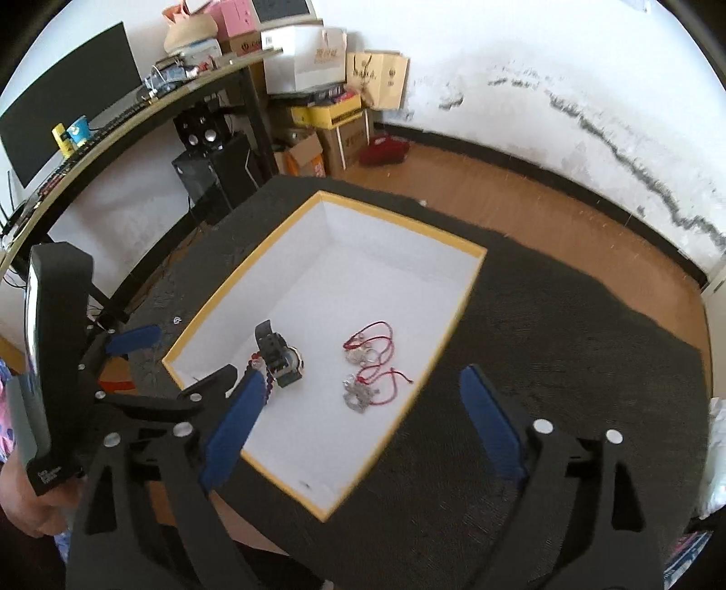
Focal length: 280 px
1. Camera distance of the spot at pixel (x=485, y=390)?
0.093 m
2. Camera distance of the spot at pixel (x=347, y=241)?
0.425 m
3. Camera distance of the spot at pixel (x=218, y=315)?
0.302 m
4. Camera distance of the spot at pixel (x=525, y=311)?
0.361 m
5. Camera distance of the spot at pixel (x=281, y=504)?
0.249 m
